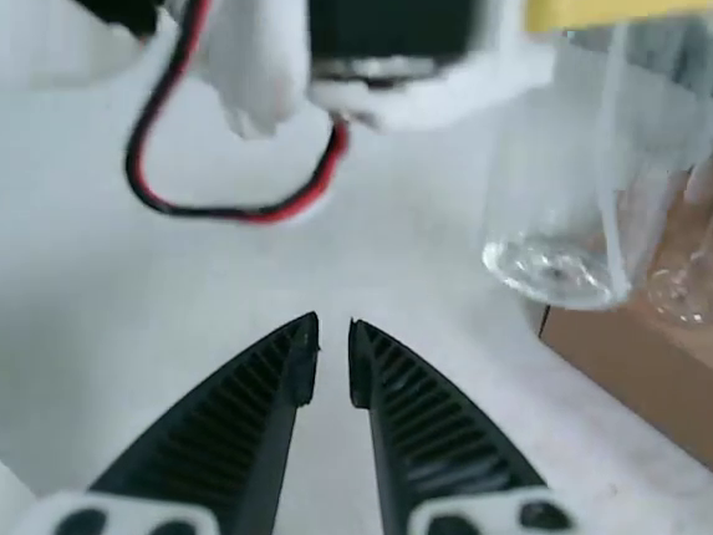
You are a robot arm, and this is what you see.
The spot at (270, 241) or the spot at (110, 423): which one is farther away from the camera? -> The spot at (270, 241).
the depth at the spot at (148, 225)? -> 14.9 inches.
Report the depth value at the spot at (456, 472). -> 3.5 inches.
What distance separates the spot at (255, 368) from the camera? -> 4.6 inches.
What's the range from the camera to the spot at (172, 448)? -> 3.6 inches.
What is the depth value of the spot at (79, 513)? -> 2.9 inches.
